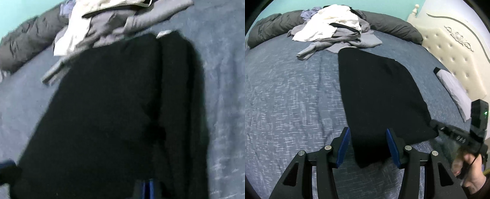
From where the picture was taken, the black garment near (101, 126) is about 154 millimetres away.
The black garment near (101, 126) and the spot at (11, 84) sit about 640 millimetres from each other.
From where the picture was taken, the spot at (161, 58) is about 187 millimetres away.
